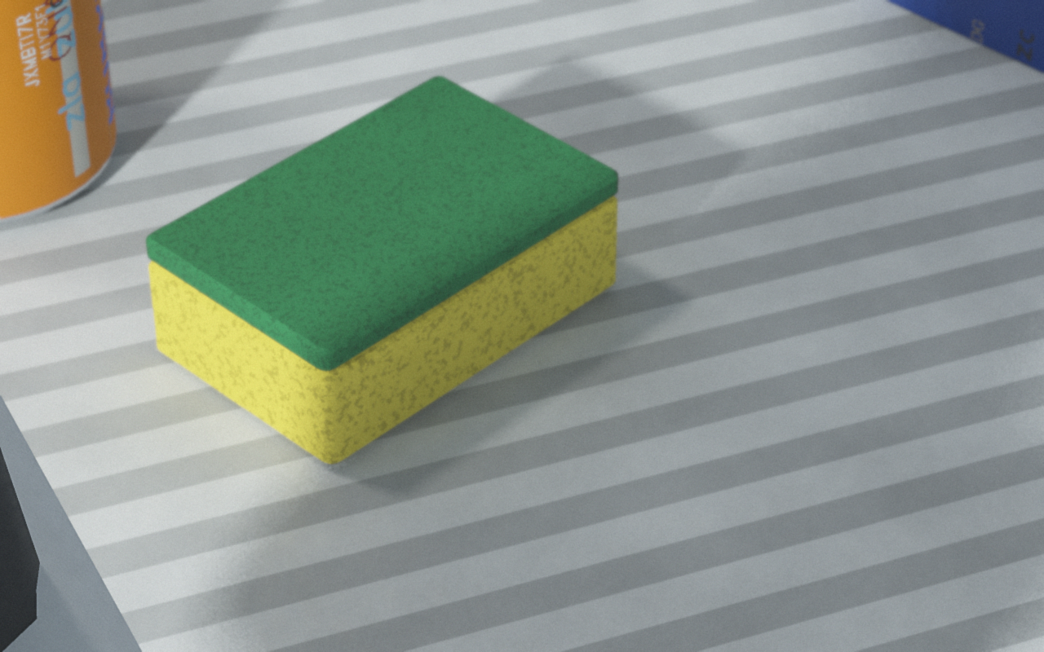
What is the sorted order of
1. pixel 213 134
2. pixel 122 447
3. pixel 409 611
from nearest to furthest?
1. pixel 409 611
2. pixel 122 447
3. pixel 213 134

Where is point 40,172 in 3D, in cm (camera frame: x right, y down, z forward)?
(-11.0, -3.5, 61.5)

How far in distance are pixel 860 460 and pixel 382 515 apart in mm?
100

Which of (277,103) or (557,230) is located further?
(277,103)

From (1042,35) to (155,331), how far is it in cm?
23.7

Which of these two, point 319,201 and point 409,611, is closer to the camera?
point 409,611

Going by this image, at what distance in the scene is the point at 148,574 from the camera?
0.532 m

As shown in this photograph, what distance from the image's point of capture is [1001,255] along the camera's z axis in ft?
2.016

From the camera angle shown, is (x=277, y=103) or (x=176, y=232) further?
(x=277, y=103)

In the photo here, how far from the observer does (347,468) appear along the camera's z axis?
21.93 inches

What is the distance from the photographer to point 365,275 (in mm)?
556

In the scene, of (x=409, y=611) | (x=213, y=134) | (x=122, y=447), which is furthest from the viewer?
(x=213, y=134)

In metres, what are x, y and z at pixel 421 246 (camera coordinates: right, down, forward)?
(-0.021, -0.017, 0.564)

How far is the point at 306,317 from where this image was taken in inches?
21.45

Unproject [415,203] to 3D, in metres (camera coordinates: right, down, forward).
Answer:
(-0.023, -0.026, 0.576)

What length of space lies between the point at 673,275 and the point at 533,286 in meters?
0.043

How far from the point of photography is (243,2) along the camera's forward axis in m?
0.700

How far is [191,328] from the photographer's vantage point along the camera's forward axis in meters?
0.569

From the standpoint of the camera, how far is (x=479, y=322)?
0.570 m

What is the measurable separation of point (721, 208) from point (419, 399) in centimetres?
10.2

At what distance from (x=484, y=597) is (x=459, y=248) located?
79 mm

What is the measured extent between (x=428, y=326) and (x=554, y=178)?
49mm

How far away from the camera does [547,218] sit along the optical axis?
57.2 cm
